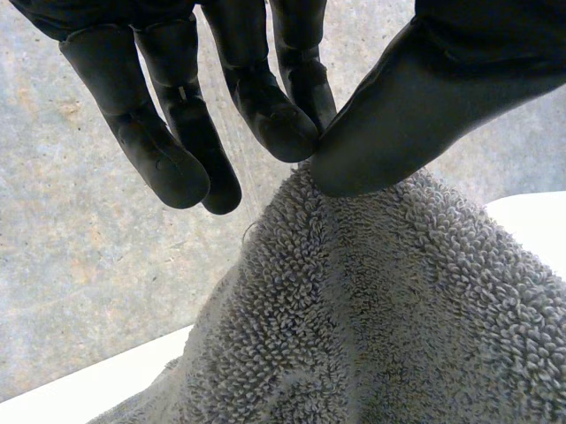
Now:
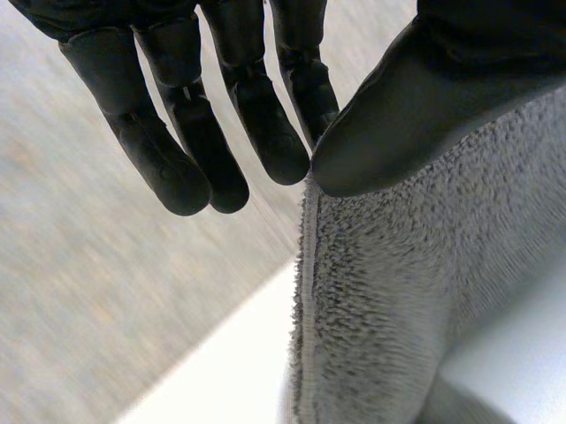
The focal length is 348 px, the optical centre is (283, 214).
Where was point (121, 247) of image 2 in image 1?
[121, 220]
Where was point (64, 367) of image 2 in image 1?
[25, 309]
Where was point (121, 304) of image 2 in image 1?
[100, 271]
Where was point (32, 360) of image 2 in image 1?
[0, 292]
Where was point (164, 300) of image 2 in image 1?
[139, 282]
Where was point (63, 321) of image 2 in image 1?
[42, 267]
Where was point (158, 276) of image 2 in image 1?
[143, 258]
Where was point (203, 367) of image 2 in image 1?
[149, 357]
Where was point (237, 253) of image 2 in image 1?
[222, 264]
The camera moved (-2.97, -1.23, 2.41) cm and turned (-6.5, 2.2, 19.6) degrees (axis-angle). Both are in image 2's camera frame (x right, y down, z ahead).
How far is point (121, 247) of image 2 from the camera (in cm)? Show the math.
Same point in image 1: (121, 220)
Lens distortion: small
With the camera's turn undone = (121, 220) rotated by (6.5, -2.2, -19.6) degrees = (110, 238)
Shift in x = 110 - 121 = -11 px
Pixels from centre = 110 - 283 = -173 px
Depth = (focal length * move right - pixels from centre * move ahead) / shift = (348 * (-2.97) - (-173) * 2.41) / (-11) = (-1033.56 - (-416.93)) / (-11) = -616.63 / (-11) = 56.1 cm
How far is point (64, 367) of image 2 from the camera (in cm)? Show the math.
Same point in image 1: (25, 309)
Lens distortion: small
With the camera's turn undone = (25, 309) rotated by (6.5, -2.2, -19.6) degrees = (55, 352)
Shift in y = 352 - 367 = -15 px
Pixels from centre = 352 - 214 = 138 px
Depth = (focal length * move down - pixels from centre * move ahead) / shift = (348 * (-1.23) - 138 * 2.41) / (-15) = (-428.04 - 332.58) / (-15) = -760.62 / (-15) = 50.7 cm
